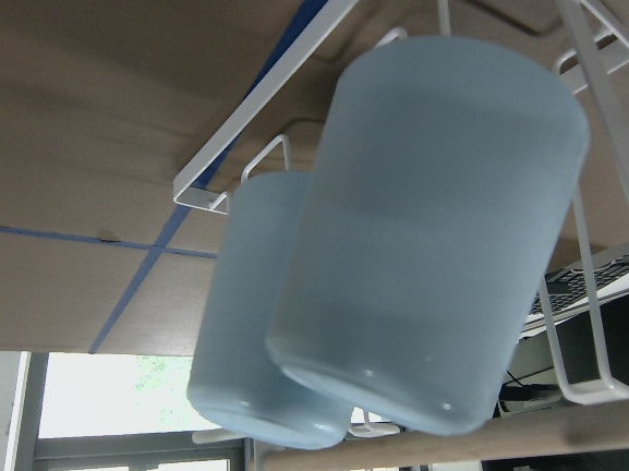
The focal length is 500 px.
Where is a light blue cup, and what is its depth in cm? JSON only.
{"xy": [450, 156], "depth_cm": 11.9}
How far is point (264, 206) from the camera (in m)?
0.175
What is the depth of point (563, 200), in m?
0.128
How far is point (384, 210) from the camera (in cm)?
12.1
